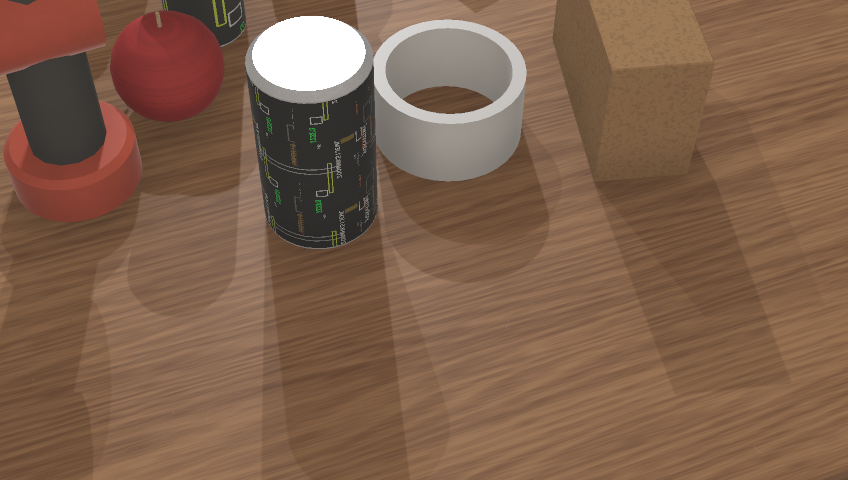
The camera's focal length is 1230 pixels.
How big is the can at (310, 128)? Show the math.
True span ≈ 13.1 cm
Edge pixels: (308, 16), (314, 248)
Apparent span = √((314 − 308)² + (248 − 16)²) = 232 px
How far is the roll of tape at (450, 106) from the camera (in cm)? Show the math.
True span ≈ 10.3 cm
Edge pixels: (450, 20), (450, 180)
Apparent span = 180 − 20 = 160 px
Distance = focal length × true span ÷ apparent span = 1230 × 10.3 ÷ 160 = 79.2 cm
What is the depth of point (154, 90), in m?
0.730
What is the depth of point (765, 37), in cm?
83.0
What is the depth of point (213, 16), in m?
0.792
